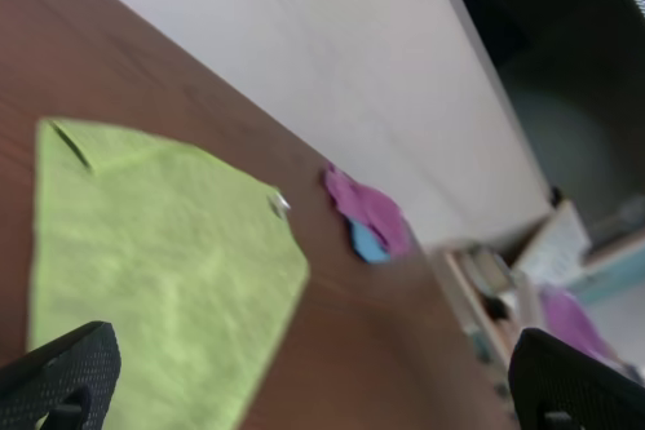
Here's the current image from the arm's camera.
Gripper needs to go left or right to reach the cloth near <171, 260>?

Left!

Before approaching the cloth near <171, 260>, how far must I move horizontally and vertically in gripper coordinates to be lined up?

Move 11.1 cm left and 11.9 cm down.

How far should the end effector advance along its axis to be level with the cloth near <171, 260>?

About 20.8 cm, forward only.

